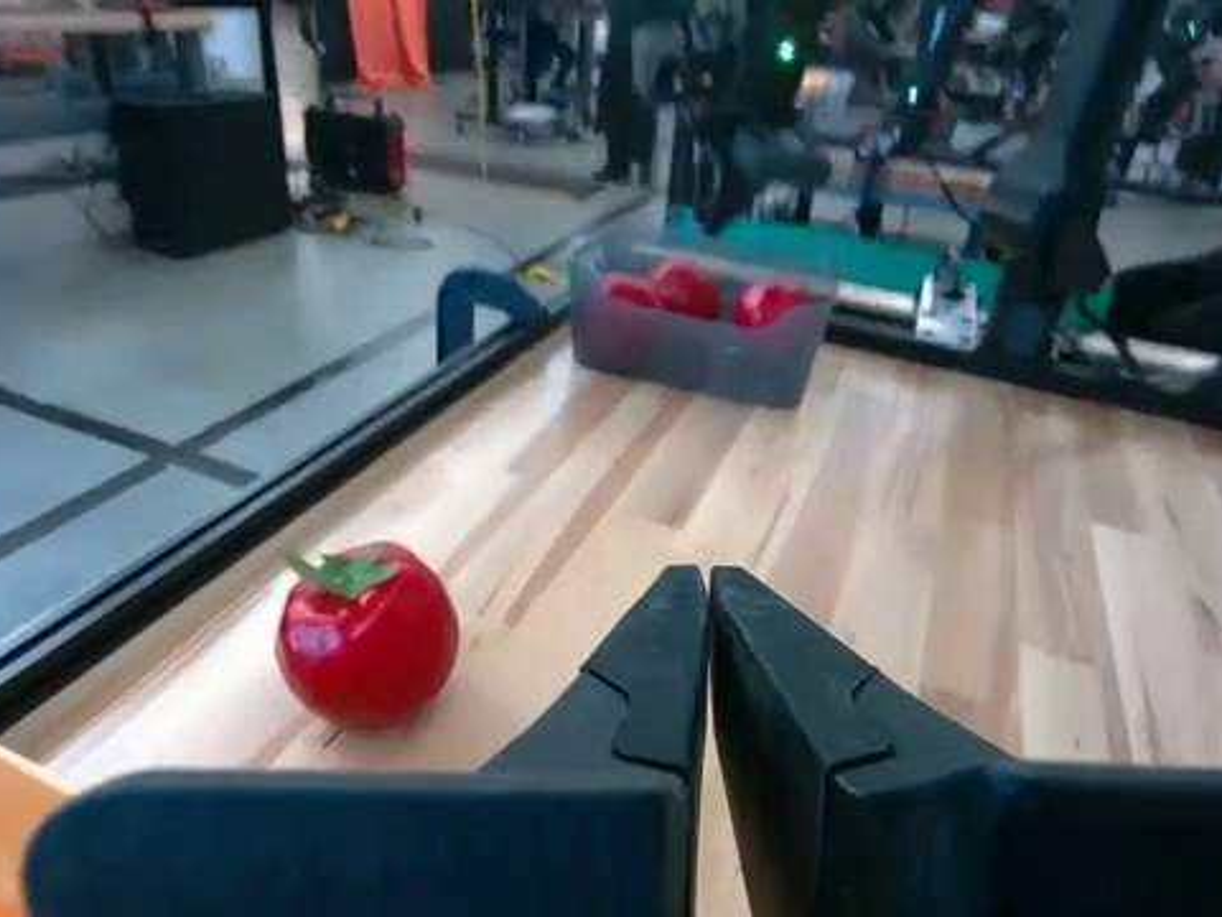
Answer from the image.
Judging by the image, how wide do you think the red fruit is? In m, please. Tell me briefly. I'd put it at 0.064 metres.
